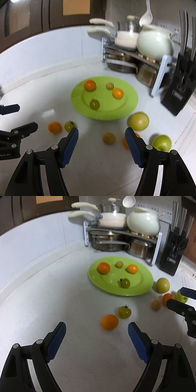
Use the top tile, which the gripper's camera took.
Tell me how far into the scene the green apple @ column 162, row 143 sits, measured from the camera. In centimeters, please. I'd say 14.1 cm.
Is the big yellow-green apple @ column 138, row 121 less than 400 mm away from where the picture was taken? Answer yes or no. Yes.
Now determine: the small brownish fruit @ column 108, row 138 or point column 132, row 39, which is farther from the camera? Point column 132, row 39 lies farther out.
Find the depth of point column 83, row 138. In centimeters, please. The depth is 20.4 cm.
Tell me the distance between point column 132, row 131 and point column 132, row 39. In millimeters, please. Roughly 410 mm.
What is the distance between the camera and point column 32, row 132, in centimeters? 12.3 cm from the camera.
